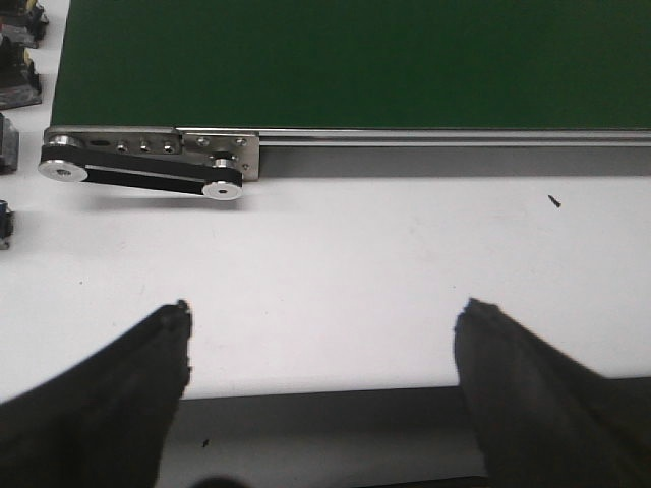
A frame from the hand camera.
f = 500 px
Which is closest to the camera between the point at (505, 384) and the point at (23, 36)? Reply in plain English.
When the point at (505, 384) and the point at (23, 36) are compared by distance to the camera, the closer is the point at (505, 384).
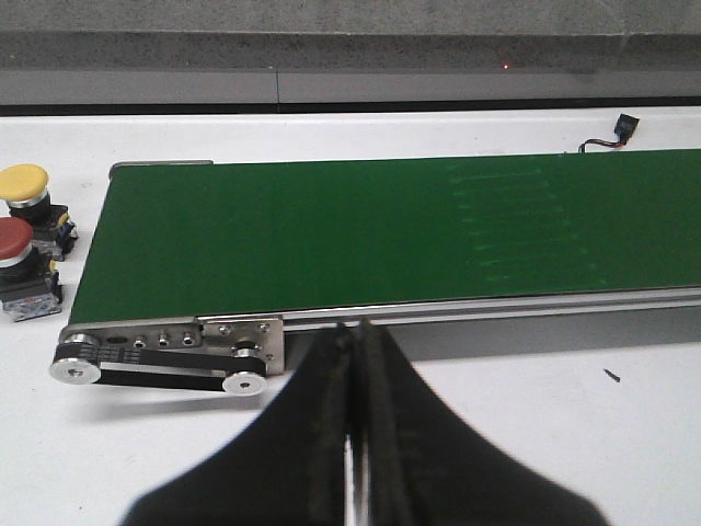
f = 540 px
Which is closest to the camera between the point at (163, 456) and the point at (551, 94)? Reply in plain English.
When the point at (163, 456) and the point at (551, 94) are compared by distance to the camera, the closer is the point at (163, 456).
